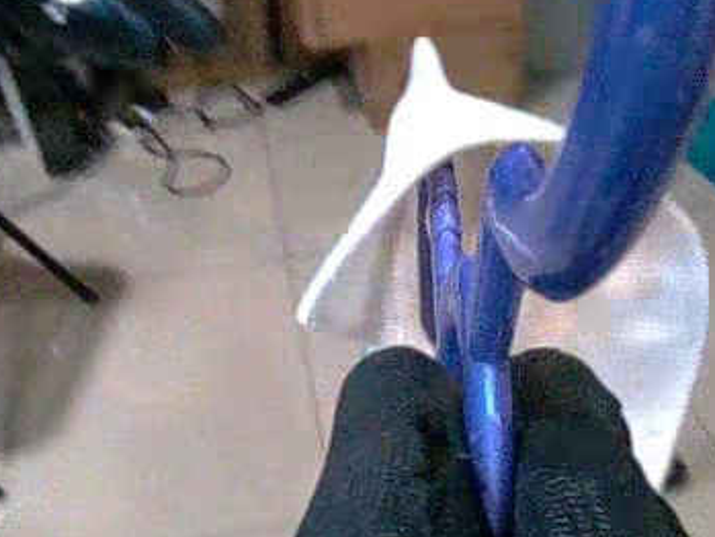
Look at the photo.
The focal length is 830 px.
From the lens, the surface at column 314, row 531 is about 6.5cm away.
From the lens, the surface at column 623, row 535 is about 6.0cm away.
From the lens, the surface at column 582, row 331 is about 14.0cm away.
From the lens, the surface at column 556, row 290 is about 5.8cm away.
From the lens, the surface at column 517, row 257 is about 6.1cm away.
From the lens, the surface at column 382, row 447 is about 7.1cm away.
